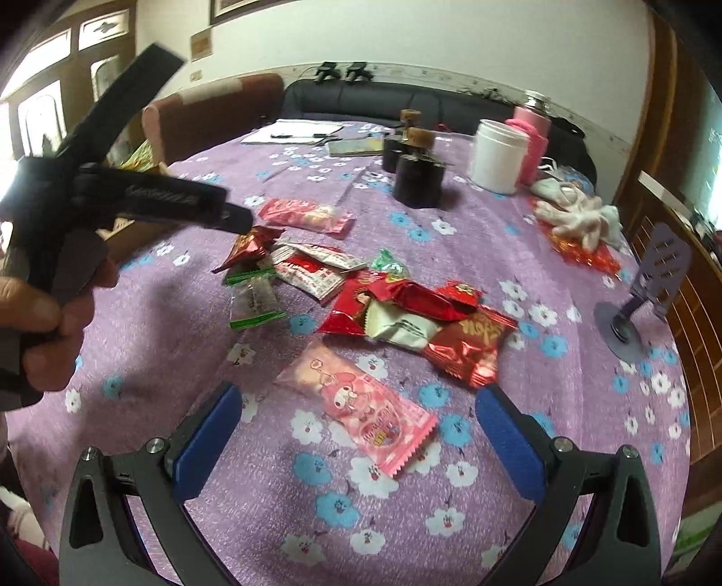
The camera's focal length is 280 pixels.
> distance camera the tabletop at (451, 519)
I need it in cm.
10.9
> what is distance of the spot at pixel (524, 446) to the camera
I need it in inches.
2.6
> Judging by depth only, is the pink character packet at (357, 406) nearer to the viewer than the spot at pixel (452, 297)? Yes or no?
Yes
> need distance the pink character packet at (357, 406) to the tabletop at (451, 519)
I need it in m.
0.085
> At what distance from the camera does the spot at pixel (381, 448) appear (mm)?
130
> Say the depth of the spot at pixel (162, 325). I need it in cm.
18.5
